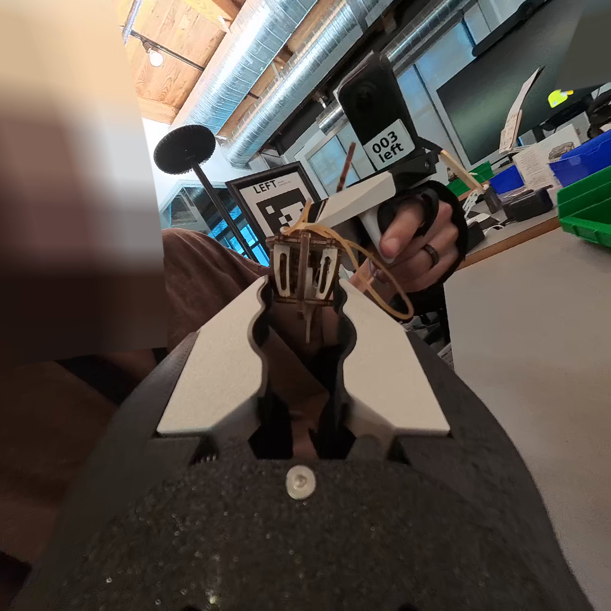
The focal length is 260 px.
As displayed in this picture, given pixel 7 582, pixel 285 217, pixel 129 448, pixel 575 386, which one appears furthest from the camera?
pixel 285 217

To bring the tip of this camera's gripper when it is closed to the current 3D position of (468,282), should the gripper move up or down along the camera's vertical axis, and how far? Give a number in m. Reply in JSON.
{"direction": "up", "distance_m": 0.039}

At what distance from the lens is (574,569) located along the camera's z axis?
0.473 feet

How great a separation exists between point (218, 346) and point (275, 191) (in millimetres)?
677

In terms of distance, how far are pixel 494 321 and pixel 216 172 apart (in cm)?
377.0

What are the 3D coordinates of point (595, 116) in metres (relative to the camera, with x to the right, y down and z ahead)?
(1.041, -0.677, 0.921)

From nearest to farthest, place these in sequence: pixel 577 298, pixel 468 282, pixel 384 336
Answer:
pixel 384 336
pixel 577 298
pixel 468 282

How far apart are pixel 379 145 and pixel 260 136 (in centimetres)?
398.1

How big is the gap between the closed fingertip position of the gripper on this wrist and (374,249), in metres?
0.092

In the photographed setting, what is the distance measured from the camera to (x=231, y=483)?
0.049 meters

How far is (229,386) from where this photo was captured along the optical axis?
7.4 centimetres

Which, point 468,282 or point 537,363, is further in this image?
point 468,282

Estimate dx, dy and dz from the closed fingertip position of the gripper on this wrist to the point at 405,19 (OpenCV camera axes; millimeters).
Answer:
(1440, -4105, 3546)

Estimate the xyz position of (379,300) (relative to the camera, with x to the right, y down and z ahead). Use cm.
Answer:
(5.1, -0.3, 17.7)

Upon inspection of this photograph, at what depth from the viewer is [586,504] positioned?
0.164 metres

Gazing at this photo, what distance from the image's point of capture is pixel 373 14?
2618 millimetres

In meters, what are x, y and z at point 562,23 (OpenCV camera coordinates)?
(2.446, -2.679, 2.437)

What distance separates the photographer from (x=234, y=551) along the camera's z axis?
1.63 inches

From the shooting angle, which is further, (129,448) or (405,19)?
(405,19)

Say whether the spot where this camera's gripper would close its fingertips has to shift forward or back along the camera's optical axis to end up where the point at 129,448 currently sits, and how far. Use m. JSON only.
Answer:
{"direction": "back", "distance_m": 0.093}

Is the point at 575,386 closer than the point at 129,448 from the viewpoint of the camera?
No

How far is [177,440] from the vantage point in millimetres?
61

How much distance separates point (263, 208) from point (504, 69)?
3.776 meters

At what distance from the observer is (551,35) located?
2.492m

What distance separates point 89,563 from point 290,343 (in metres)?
0.422

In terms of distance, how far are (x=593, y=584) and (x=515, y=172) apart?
172.4cm

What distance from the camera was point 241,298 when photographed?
0.113m
